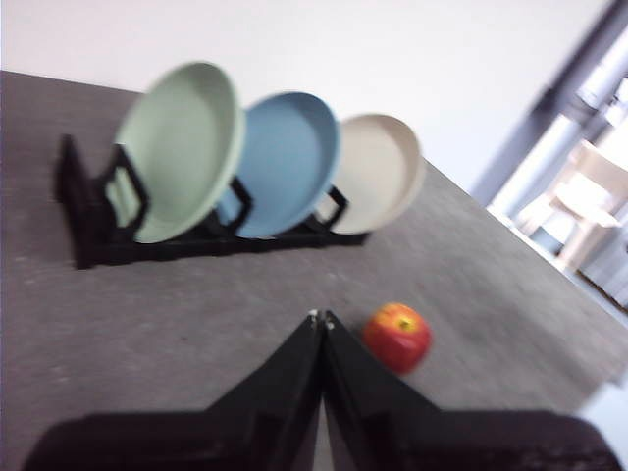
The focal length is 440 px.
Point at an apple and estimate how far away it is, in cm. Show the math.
Pixel: (397, 337)
Edges: (372, 314), (423, 357)
Apparent span = sqrt((423 - 372)**2 + (357 - 314)**2) = 67 px
Physical span ~ 6.8 cm
Depth = focal length * physical span / apparent span = 440 * 6.8 / 67 = 44.7 cm
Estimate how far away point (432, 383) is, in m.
0.511
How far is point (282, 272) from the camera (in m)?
0.554
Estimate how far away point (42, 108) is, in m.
0.622
